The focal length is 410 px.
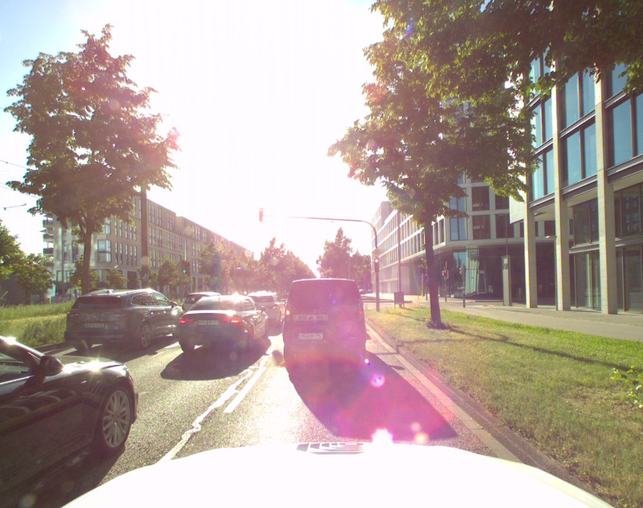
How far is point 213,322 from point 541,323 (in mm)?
14521

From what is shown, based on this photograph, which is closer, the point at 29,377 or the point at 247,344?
the point at 29,377

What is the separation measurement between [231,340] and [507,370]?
5.93 meters

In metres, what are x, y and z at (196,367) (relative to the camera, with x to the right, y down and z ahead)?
(-2.53, 2.27, 8.15)

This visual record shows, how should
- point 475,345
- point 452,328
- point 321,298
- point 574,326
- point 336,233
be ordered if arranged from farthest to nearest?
point 336,233 → point 574,326 → point 452,328 → point 475,345 → point 321,298

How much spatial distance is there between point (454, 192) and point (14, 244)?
85.2 feet

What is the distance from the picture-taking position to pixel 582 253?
29.2 metres

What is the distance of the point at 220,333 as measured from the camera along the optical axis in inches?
372

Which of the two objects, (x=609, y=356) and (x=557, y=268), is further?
(x=557, y=268)

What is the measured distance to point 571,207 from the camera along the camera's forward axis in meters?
28.1

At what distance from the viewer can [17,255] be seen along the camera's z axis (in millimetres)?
24306

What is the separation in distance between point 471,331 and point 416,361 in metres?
5.74

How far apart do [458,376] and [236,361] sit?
4716mm

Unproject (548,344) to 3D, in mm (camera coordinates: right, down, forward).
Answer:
(5341, 2119, 9440)

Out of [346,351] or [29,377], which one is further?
[346,351]

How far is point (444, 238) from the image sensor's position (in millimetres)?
51992

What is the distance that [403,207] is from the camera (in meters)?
15.2

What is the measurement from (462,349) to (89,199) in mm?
11958

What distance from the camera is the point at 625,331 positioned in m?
13.4

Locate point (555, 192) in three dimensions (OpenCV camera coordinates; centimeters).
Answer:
(1492, -382, 2637)

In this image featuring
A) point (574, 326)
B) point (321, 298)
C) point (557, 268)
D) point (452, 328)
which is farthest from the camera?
point (557, 268)

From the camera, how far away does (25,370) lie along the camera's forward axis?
9.14ft

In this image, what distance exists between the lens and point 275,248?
6957 cm
